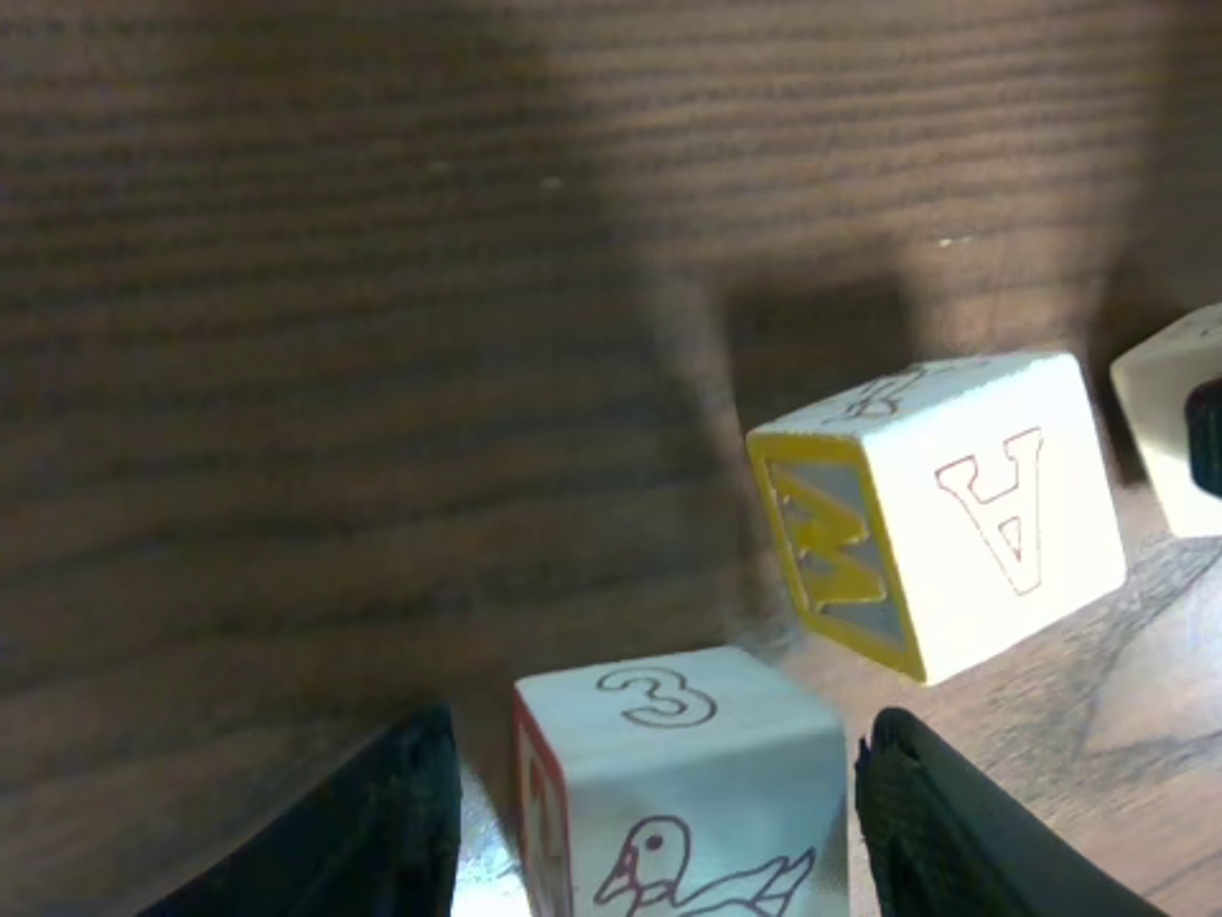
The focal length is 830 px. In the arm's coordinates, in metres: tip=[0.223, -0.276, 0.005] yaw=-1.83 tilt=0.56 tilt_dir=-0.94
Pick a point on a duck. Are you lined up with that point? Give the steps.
Duck: at (650, 844)
Where the gripper would land: (654, 752)
Error right in the image ~ -0.007 m
Error up in the image ~ -0.001 m
Image right, in the arm's axes = (cos(yaw), sin(yaw)) = (cos(-1.83), sin(-1.83)) = (-0.256, -0.967)
Image up, in the arm's axes = (-sin(yaw), cos(yaw)) = (0.967, -0.256)
Move = error right * image right + error up * image up = -0.007 * (-0.256, -0.967) + (-0.001) * (0.967, -0.256) = (0.001, 0.007) m
Goal = tip + move = (0.223, -0.276) + (0.001, 0.007) = (0.224, -0.269) m
Length of the move = sqrt(0.001**2 + 0.007**2) = 0.007 m
Lined up (within 0.02 m)? 0.007 < 0.02, so yes
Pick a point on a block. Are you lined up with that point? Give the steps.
Block: at (927, 475)
Where the gripper would land: (654, 752)
Error right in the image ~ 0.025 m
Error up in the image ~ 0.033 m
Image right, in the arm's axes = (cos(yaw), sin(yaw)) = (cos(-1.83), sin(-1.83)) = (-0.256, -0.967)
Image up, in the arm's axes = (-sin(yaw), cos(yaw)) = (0.967, -0.256)
Move = error right * image right + error up * image up = 0.025 * (-0.256, -0.967) + 0.033 * (0.967, -0.256) = (0.026, -0.033) m
Goal = tip + move = (0.223, -0.276) + (0.026, -0.033) = (0.249, -0.309) m
Length of the move = sqrt(0.026**2 + (-0.033)**2) = 0.042 m
Lined up (within 0.02 m)? 0.042 >= 0.02, so no
